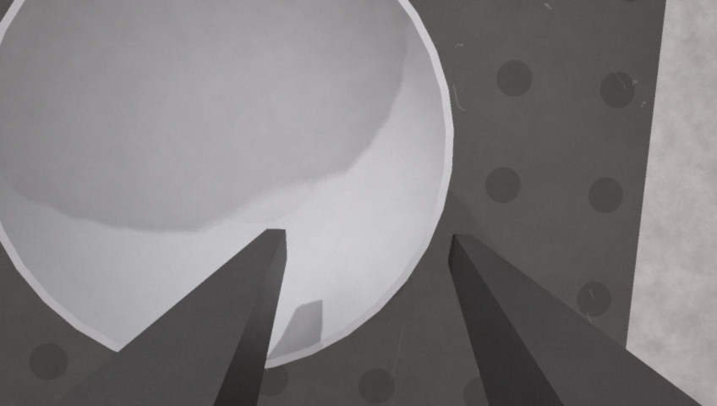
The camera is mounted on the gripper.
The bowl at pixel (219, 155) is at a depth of eighteen centimetres.
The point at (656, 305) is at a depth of ninety-seven centimetres.
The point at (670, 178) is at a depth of ninety-seven centimetres.
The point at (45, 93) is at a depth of fifteen centimetres.
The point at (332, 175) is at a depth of nineteen centimetres.
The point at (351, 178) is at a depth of eighteen centimetres.
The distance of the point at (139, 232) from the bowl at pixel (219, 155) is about five centimetres.
